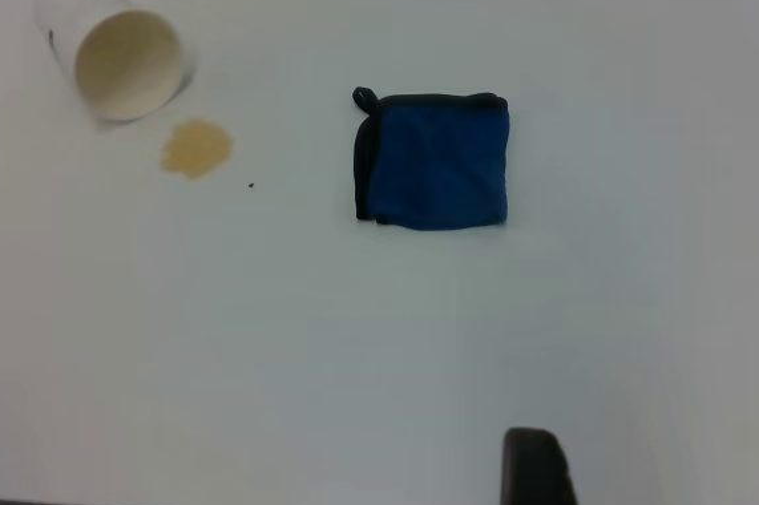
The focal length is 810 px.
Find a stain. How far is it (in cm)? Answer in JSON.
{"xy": [196, 148], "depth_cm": 60.9}
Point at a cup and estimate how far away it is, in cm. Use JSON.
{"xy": [118, 57], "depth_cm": 61.4}
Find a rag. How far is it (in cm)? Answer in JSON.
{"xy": [436, 158], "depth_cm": 57.8}
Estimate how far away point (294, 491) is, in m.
0.473
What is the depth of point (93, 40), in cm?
59.3
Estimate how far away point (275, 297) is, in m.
0.540
